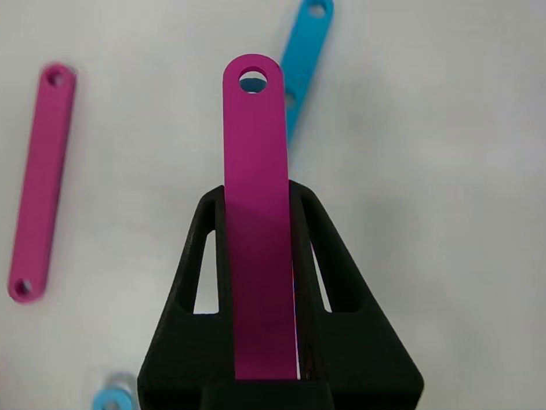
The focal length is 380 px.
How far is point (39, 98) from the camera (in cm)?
20.1
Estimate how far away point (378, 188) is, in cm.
19.0
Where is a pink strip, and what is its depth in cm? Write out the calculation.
Position in the image: (255, 174)
Edge pixels: (225, 219), (290, 216)
Apparent span = √((290 - 225)² + (219 - 216)²) = 65 px
Real span ≈ 2.0 cm
Distance = focal length · real span / apparent span = 380 · 2.0 / 65 = 11.7 cm
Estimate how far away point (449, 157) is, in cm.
18.9
